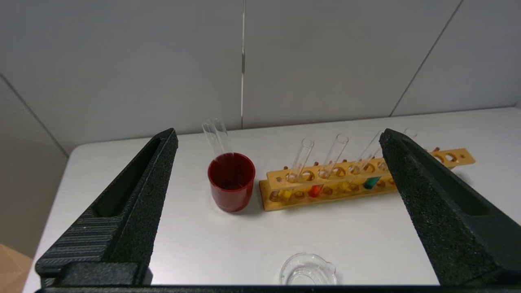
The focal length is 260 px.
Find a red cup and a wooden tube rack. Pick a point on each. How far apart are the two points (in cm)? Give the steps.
Red cup: at (230, 171), depth ≈ 49.9 cm
Wooden tube rack: at (337, 189), depth ≈ 52.7 cm
Difference in the image plane ≈ 21.5 cm
Depth difference = 52.7 - 49.9 = 2.8 cm
Straight-line distance = √(difference in the image plane² + depth difference²) = √(21.5² + 2.8²) = 21.7 cm
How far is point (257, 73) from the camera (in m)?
0.54
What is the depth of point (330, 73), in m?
0.57
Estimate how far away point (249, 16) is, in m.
0.45
